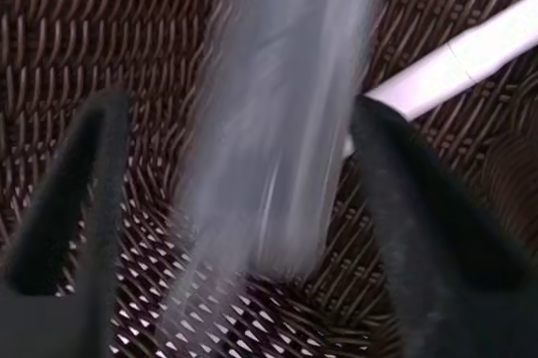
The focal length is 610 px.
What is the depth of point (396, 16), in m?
0.215
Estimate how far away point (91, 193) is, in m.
0.108
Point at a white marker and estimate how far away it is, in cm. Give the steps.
Pixel: (459, 65)
Endpoints: (468, 30), (494, 73)
Span in pixels = sqrt((494 - 468)**2 + (73 - 30)**2) = 50 px
True span ~ 1.6 cm
Depth = focal length * true span / span in pixels = 610 * 1.6 / 50 = 19.5 cm
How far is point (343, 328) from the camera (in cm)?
24.5
